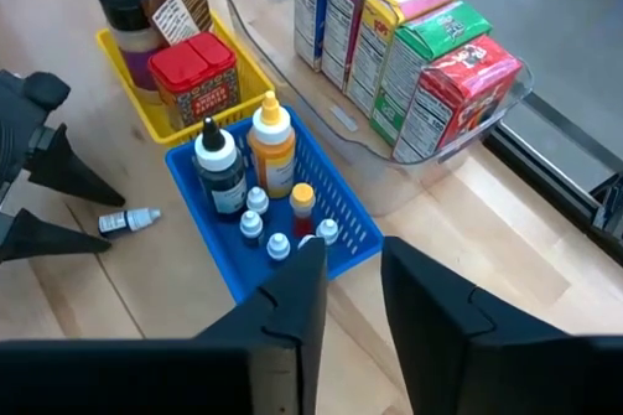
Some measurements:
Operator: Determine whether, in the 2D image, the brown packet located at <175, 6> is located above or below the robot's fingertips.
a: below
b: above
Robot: b
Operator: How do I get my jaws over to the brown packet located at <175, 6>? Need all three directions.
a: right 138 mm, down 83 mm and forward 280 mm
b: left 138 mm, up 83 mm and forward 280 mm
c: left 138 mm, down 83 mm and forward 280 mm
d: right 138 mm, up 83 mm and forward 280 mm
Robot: b
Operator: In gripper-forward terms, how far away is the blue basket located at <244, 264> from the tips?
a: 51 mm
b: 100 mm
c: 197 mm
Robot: c
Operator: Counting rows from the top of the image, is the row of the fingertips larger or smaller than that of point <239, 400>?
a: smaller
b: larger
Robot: a
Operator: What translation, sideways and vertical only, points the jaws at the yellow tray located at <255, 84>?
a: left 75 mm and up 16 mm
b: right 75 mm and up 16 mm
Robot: a
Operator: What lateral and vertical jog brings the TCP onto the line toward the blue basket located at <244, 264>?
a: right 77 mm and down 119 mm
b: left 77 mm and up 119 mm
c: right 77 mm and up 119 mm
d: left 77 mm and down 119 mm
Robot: d
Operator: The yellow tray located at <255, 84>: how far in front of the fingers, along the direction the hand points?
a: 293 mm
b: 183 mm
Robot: a
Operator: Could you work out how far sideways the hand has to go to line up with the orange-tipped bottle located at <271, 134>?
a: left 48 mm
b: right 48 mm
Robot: a
